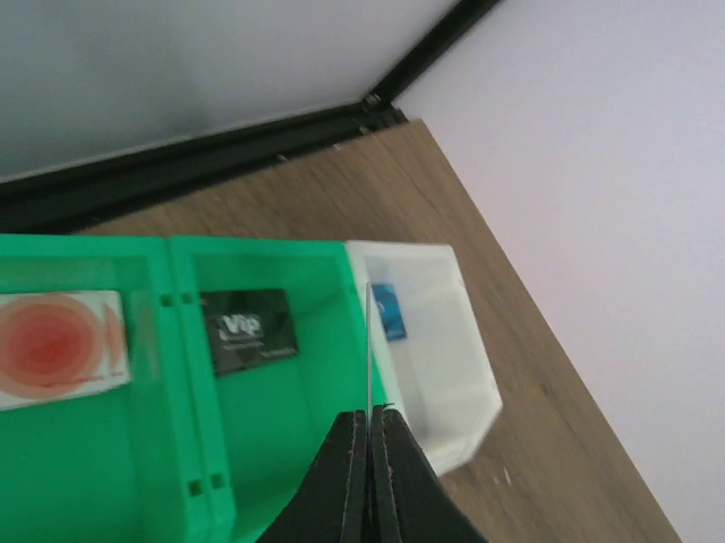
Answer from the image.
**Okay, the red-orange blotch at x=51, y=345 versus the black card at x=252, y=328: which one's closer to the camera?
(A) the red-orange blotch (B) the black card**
(A)

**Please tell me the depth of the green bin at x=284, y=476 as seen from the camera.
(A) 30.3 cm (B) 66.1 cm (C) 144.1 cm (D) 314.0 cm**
(A)

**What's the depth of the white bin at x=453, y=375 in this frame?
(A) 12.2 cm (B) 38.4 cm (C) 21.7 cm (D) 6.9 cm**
(B)

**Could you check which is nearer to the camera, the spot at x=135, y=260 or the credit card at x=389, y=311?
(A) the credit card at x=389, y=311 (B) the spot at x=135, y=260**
(B)

